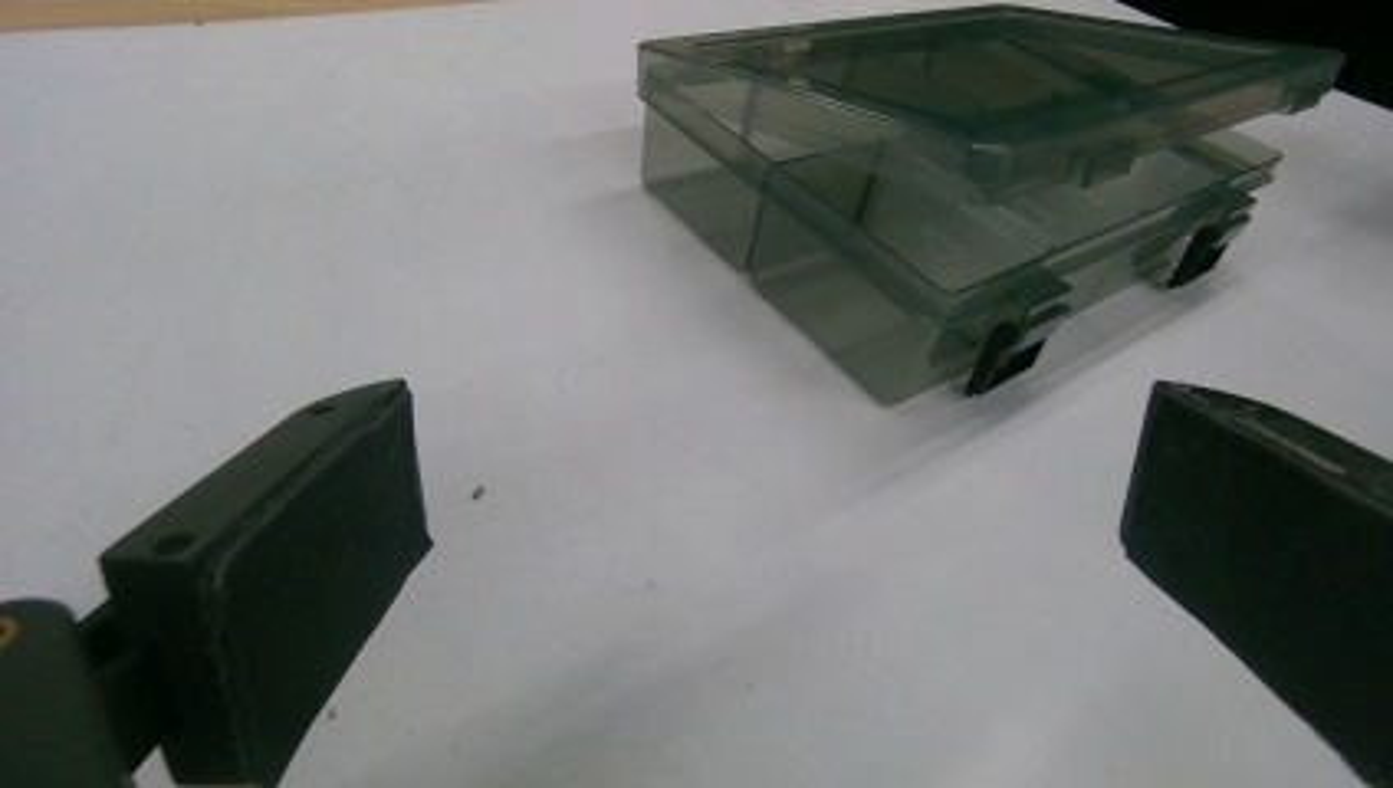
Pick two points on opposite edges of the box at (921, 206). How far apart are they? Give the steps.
Physical size ≈ 20.2 cm
Edges: (693, 229), (1268, 172)
Apparent size = √((1268 − 693)² + (229 − 172)²) = 578 px
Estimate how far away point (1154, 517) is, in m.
0.088
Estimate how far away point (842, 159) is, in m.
0.210
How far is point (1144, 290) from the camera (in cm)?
26.1
